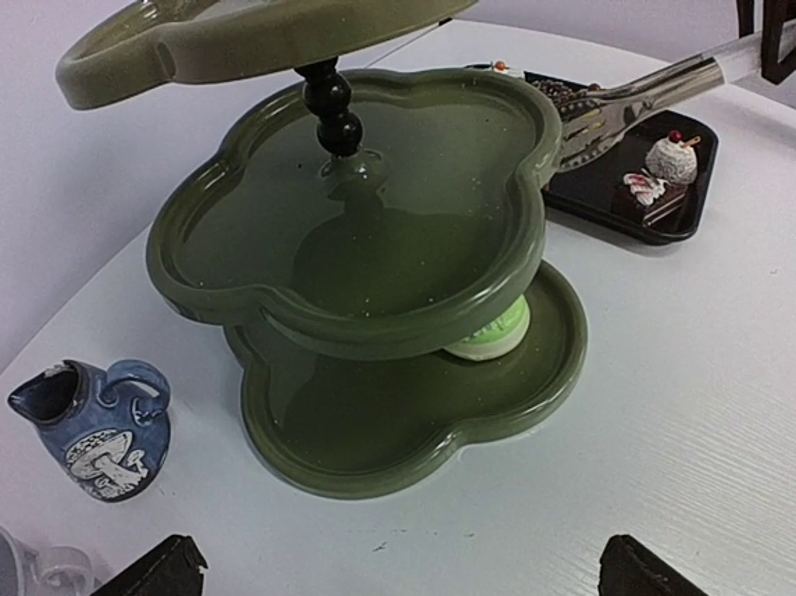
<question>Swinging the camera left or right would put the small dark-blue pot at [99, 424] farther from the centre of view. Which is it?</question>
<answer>right</answer>
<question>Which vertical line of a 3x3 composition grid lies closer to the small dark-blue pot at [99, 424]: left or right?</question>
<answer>left</answer>
